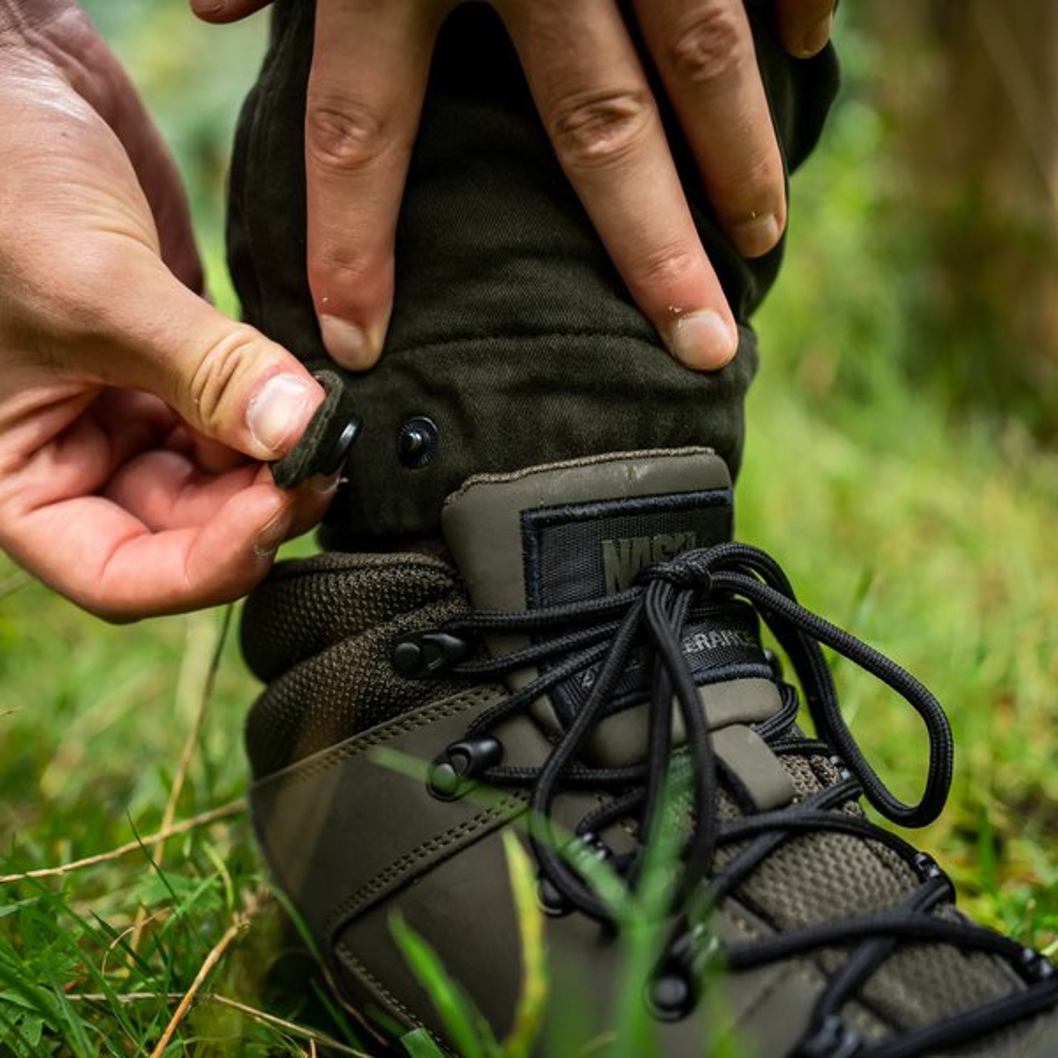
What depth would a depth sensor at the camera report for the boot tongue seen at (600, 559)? Around 452 millimeters.
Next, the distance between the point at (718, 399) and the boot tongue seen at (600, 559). Around 56 millimeters.
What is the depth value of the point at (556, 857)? Around 418 millimeters.
